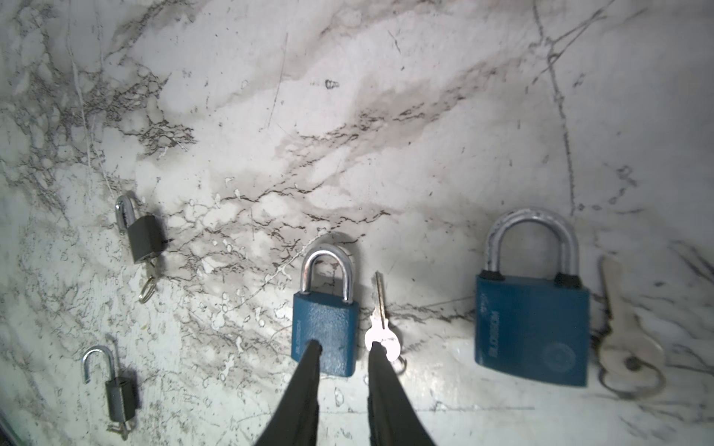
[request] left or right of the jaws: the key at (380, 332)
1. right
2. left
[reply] 1.
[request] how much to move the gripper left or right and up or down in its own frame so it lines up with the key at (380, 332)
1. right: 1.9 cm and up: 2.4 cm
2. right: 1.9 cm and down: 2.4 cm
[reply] 2.
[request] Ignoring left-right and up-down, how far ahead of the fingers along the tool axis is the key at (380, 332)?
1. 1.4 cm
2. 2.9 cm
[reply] 2.
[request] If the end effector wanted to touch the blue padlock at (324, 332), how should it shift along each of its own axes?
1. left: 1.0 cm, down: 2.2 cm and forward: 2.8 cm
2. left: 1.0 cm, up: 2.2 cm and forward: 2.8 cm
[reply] 1.
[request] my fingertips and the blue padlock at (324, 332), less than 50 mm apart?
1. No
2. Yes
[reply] 2.
